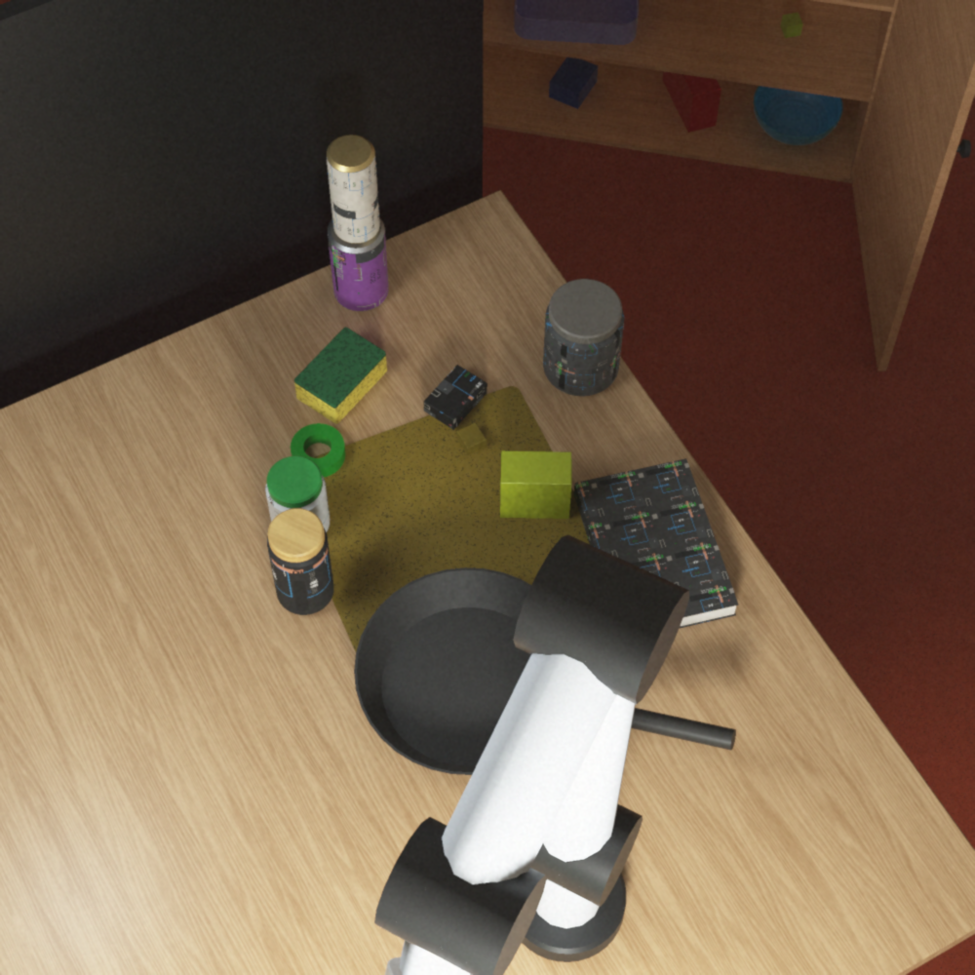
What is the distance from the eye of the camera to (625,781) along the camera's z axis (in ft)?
6.726

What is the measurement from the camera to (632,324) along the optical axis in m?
3.303

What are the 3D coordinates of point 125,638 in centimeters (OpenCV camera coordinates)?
(-39.3, 16.3, 213.2)

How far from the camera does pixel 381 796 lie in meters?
2.041

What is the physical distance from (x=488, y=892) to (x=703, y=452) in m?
1.801

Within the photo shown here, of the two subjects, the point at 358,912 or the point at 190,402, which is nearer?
the point at 358,912

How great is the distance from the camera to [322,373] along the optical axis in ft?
7.415

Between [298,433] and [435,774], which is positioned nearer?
[435,774]

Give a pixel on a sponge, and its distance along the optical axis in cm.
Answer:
[340, 374], 226.0 cm

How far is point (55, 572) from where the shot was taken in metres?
2.172

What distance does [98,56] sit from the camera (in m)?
2.015

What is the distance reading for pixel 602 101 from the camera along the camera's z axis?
3539mm

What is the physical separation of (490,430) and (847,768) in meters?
0.560

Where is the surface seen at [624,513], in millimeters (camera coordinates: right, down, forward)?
(152, 29, 2183)

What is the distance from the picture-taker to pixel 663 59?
3.311 metres

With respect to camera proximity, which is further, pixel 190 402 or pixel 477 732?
pixel 190 402

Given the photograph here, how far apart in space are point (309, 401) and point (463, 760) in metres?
0.476

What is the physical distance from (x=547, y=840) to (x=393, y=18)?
96.1 cm
